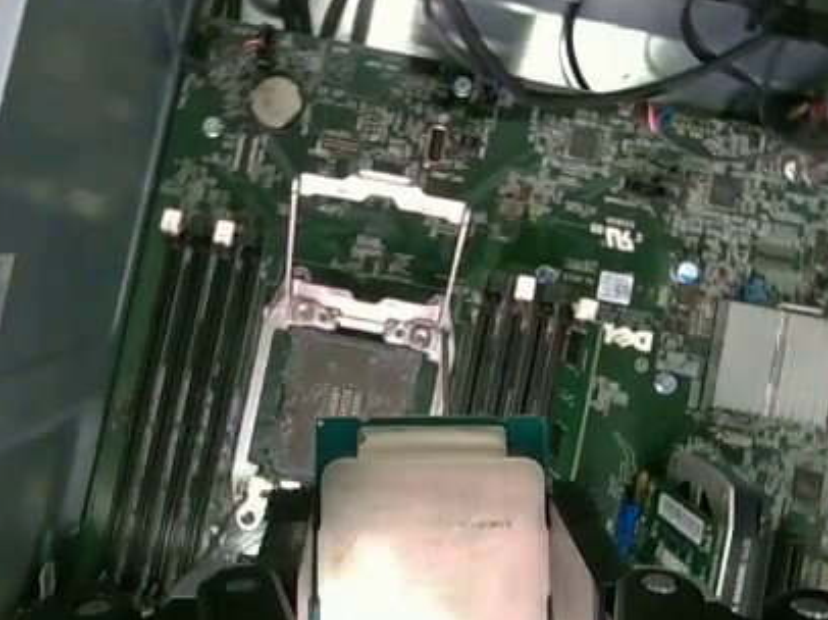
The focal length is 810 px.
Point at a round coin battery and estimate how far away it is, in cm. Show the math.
Pixel: (274, 100)
Endpoints: (275, 74), (275, 129)
Apparent size = 129 − 74 = 55 px
Real size ≈ 2.2 cm
Distance from the camera = focal length × real size ÷ apparent size = 810 × 2.2 ÷ 55 = 32.4 cm
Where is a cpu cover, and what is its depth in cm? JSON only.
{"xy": [380, 184], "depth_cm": 31.8}
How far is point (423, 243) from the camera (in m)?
0.319
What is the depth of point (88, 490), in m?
0.312
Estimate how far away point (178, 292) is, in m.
0.315
